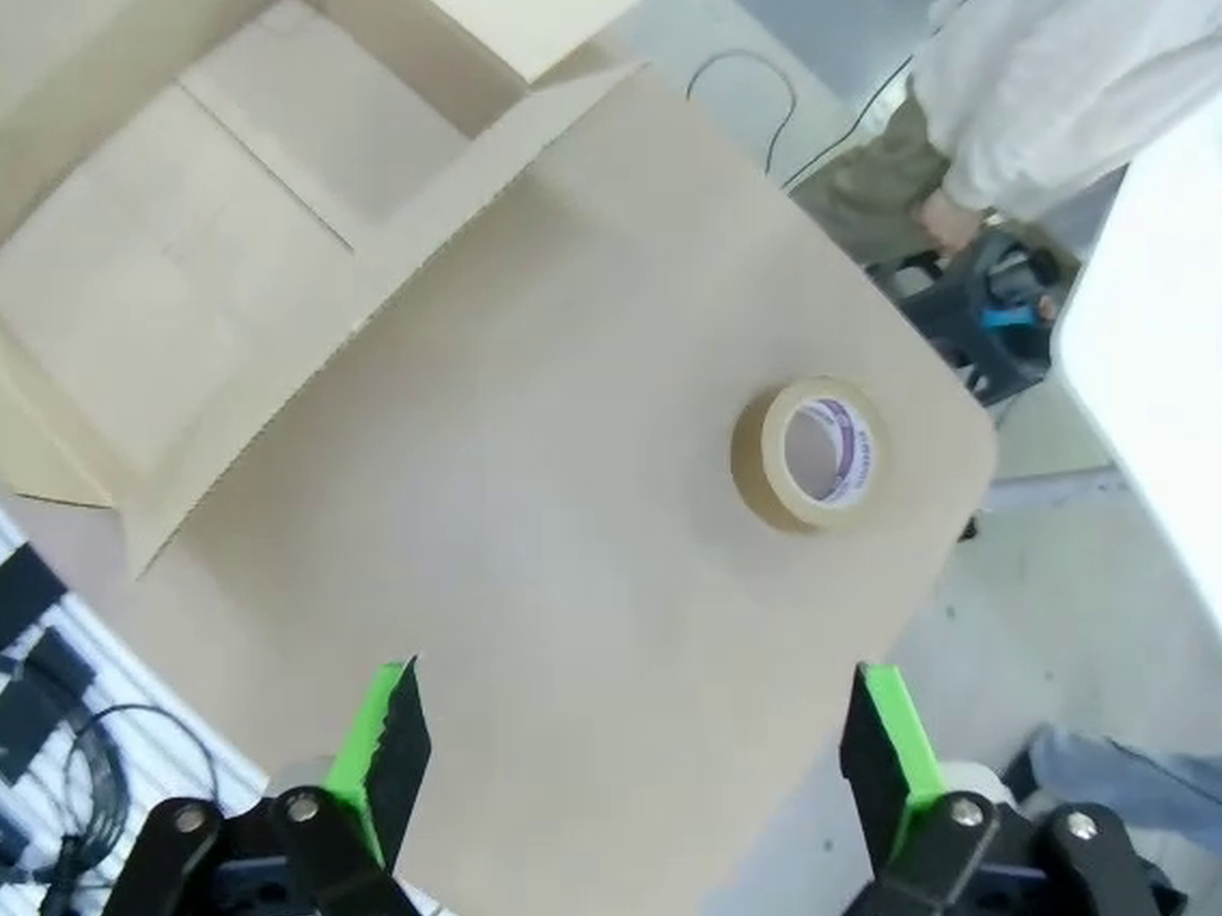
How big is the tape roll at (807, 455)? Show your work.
True span ≈ 10.6 cm
Edge pixels: (798, 382), (816, 530)
Span in the image = sqrt((816 - 798)^2 + (530 - 382)^2) = 149 px
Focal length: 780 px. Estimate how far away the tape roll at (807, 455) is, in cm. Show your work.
Distance from the camera = focal length * true span / span in the image = 780 * 10.6 / 149 = 55.5 cm
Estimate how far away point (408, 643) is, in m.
0.501
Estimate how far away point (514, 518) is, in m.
0.529
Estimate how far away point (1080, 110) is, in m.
0.668
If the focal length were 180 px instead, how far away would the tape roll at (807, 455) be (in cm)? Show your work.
Distance from the camera = focal length * true span / span in the image = 180 * 10.6 / 149 = 12.8 cm
